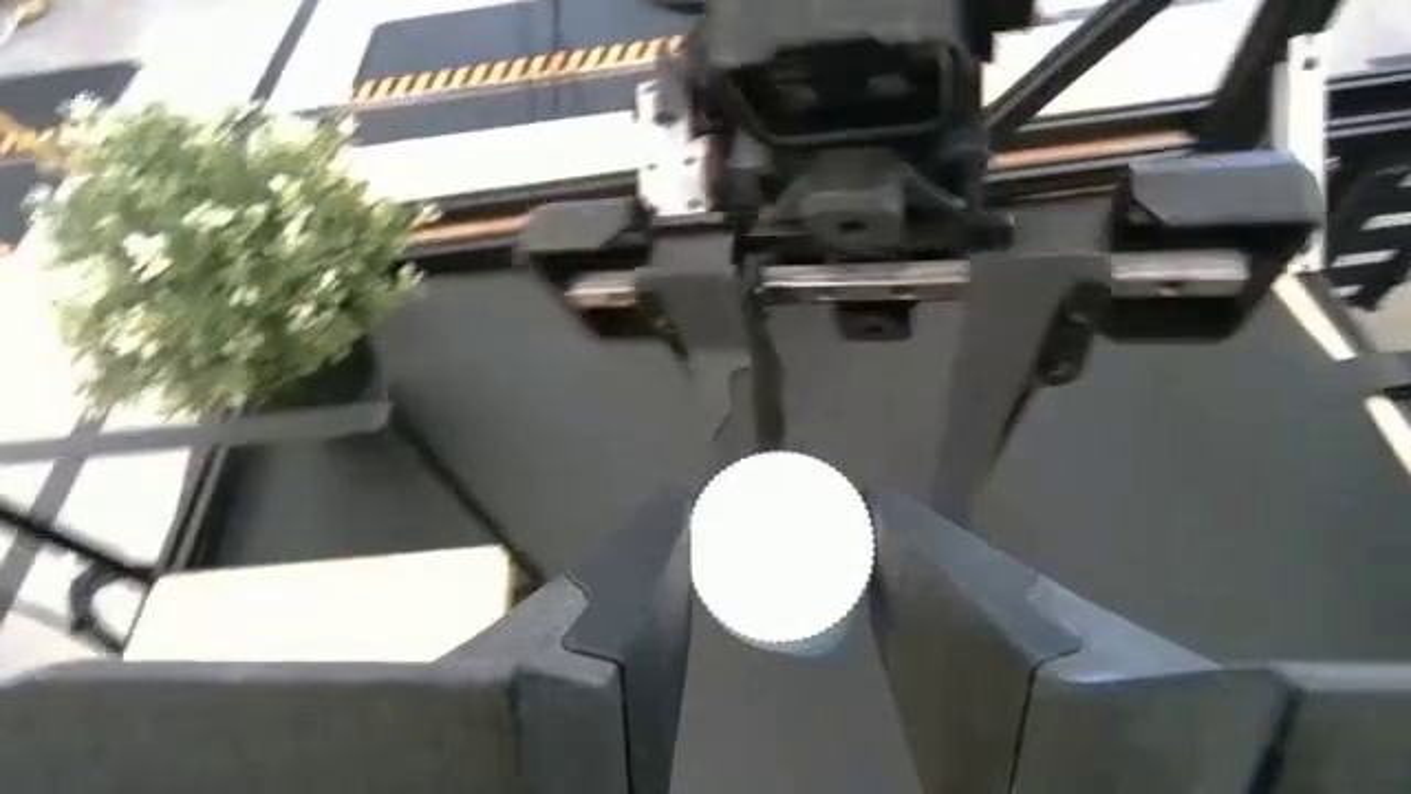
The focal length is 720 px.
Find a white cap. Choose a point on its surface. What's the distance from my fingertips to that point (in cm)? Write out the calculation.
Where the fingertips would meet: pixel (777, 529), depth ≈ 11.0 cm
White cap: pixel (783, 550), depth ≈ 9.5 cm
Forward = object depth - fingertip depth = 9.5 - 11.0 = -1.5 cm
Right of the fingertips ≈ 0.0 cm
Down from the fingertips ≈ 0.0 cm
Total distance = √(forward² + right² + down²) = √((-1.5)² + 0.0² + 0.0²) = 1.5 cm
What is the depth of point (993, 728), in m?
0.066
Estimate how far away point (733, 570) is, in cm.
9.6
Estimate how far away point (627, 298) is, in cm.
22.4
